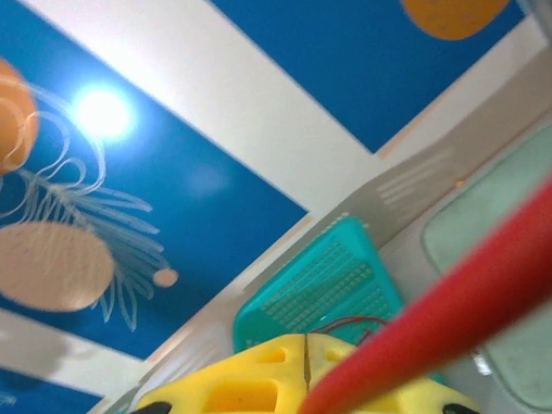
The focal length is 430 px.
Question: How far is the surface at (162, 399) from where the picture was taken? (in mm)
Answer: 67 millimetres

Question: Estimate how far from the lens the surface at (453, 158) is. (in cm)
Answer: 60.9 centimetres

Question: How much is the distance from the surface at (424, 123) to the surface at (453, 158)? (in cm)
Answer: 8.3 centimetres

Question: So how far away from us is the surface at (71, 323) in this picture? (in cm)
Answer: 69.4 centimetres

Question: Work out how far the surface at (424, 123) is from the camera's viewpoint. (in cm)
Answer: 56.7 centimetres

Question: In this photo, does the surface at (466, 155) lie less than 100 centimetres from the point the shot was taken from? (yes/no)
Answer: yes

